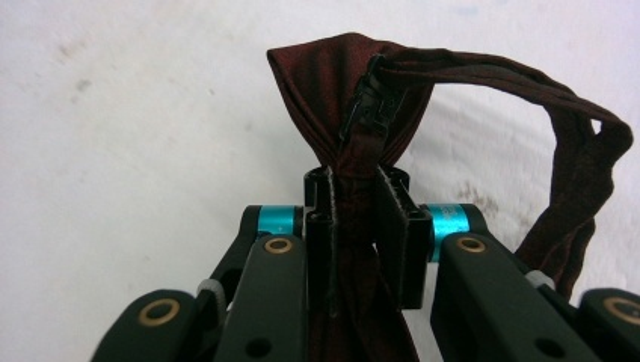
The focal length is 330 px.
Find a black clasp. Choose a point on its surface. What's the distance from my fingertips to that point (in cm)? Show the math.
Where the fingertips would meet: pixel (345, 199), depth ≈ 11.2 cm
Black clasp: pixel (376, 101), depth ≈ 9.9 cm
Ahead = object depth − fingertip depth = 9.9 − 11.2 = -1.3 cm
Right of the fingertips ≈ 0.8 cm
Down from the fingertips ≈ -3.0 cm
Distance = √(ahead² + right² + down²) = √((-1.3)² + 0.8² + (-3.0)²) = 3.4 cm
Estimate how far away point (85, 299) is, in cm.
15.6
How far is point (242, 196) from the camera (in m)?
0.160
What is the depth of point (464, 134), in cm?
15.5
